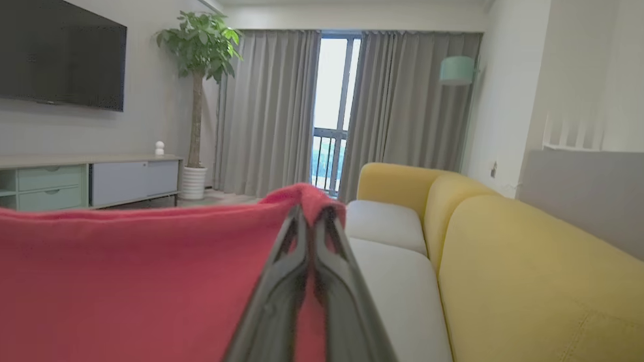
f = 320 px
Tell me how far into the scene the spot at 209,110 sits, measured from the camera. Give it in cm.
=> approximately 382cm
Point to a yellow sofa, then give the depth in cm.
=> 543,292, 51cm
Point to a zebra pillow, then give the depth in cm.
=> not found
